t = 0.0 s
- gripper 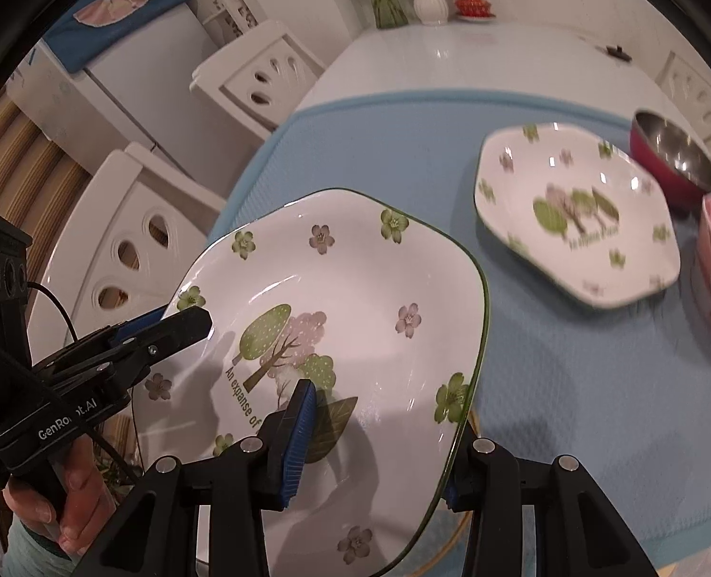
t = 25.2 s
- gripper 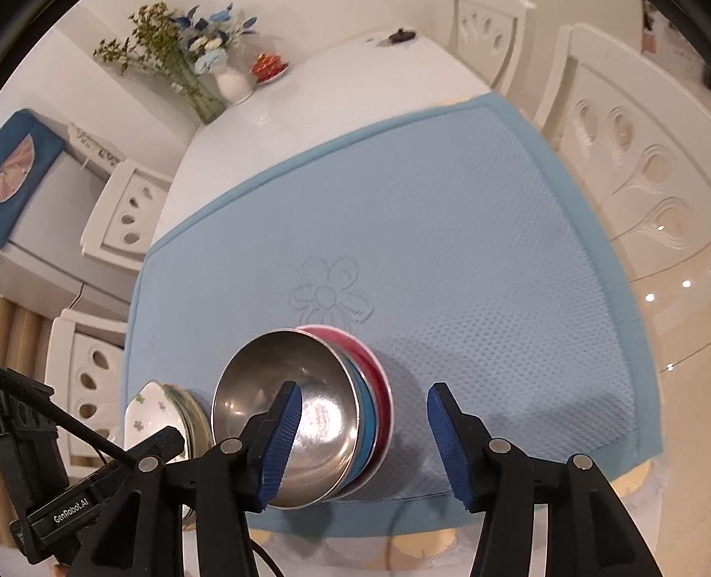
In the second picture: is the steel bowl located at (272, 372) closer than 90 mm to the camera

No.

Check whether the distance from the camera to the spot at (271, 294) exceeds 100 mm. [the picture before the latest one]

Yes.

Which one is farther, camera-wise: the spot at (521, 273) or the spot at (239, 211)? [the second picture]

The spot at (239, 211).

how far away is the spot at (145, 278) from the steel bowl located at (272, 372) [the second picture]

477 mm.

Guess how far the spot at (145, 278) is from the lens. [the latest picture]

487 mm.

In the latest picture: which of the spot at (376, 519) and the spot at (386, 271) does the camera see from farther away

The spot at (386, 271).

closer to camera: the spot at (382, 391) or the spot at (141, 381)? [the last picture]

The spot at (382, 391).

